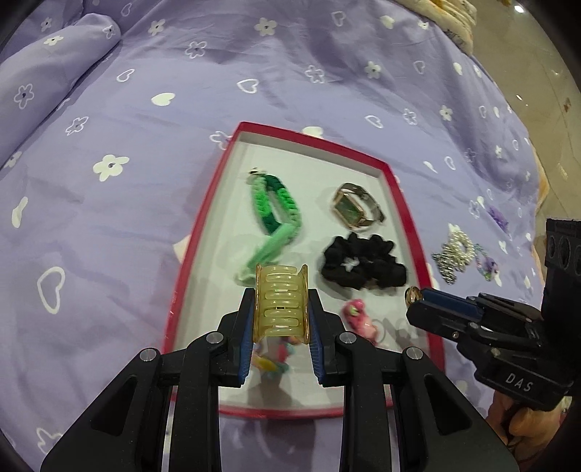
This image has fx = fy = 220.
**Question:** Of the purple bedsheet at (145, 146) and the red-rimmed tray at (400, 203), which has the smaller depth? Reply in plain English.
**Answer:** In this photo, of the purple bedsheet at (145, 146) and the red-rimmed tray at (400, 203), the one closer to the camera is the purple bedsheet.

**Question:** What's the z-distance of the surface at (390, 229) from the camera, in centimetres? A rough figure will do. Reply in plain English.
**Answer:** The distance between the lens and the surface at (390, 229) is 25 cm.

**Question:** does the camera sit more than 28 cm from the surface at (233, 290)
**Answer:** No

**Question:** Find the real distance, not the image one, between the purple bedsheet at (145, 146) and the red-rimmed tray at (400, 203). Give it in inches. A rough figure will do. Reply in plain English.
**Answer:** Between the purple bedsheet at (145, 146) and the red-rimmed tray at (400, 203), the distance is 12 in.

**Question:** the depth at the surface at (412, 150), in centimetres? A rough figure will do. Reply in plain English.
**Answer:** The distance between the lens and the surface at (412, 150) is 36 cm.

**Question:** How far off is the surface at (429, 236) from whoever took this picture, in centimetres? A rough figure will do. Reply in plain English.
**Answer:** The surface at (429, 236) sits 26 cm from the camera.

